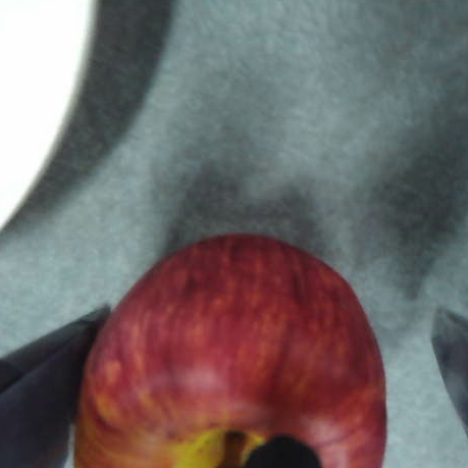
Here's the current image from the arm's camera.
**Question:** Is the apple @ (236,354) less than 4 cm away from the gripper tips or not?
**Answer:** no

